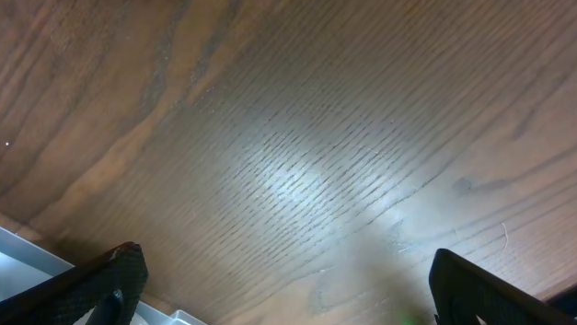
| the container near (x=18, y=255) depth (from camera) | 23 cm |
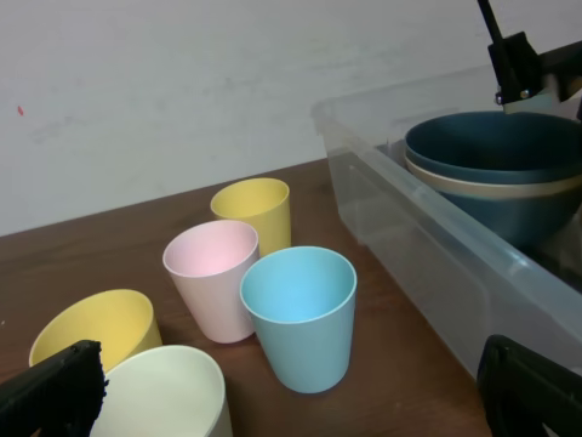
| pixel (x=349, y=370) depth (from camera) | 29 cm |
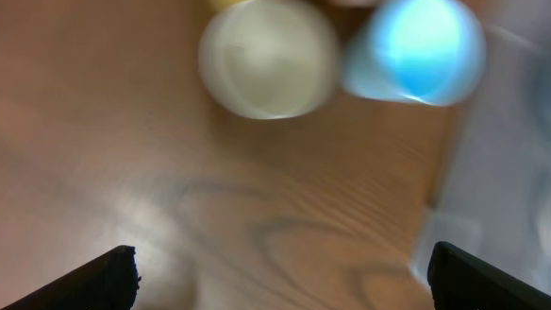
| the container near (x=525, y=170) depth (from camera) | 35 cm |
